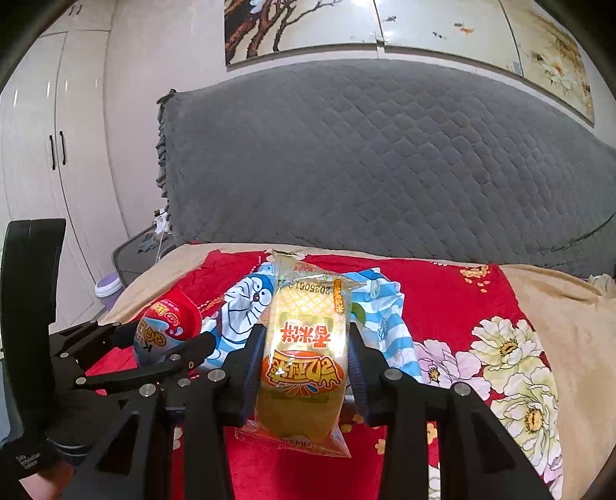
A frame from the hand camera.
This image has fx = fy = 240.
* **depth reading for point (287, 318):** 0.108 metres.
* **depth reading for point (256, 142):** 0.628 metres.
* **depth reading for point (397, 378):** 0.072 metres.
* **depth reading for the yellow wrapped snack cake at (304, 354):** 0.099 metres.
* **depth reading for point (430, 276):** 0.478 metres.
